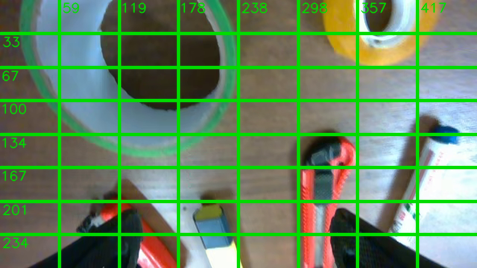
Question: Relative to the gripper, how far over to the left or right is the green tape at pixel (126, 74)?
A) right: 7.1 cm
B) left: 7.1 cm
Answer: B

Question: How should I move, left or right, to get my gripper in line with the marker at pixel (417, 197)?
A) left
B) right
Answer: B

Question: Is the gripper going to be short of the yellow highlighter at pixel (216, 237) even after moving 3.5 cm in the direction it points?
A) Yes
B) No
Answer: A

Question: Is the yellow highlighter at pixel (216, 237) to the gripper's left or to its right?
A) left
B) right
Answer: A

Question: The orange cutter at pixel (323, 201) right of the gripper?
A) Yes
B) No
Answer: A

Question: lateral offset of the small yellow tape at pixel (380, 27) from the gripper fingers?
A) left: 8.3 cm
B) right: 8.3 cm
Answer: B

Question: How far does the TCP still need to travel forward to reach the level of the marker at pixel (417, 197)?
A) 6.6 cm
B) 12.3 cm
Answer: A

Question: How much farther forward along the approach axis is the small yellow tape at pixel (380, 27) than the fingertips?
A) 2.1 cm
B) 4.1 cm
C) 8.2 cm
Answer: C

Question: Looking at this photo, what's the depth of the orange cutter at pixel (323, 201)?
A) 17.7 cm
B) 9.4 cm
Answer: A

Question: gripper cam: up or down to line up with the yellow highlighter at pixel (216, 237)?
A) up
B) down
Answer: B

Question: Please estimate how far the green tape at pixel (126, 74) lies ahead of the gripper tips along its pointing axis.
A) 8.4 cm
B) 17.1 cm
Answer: A

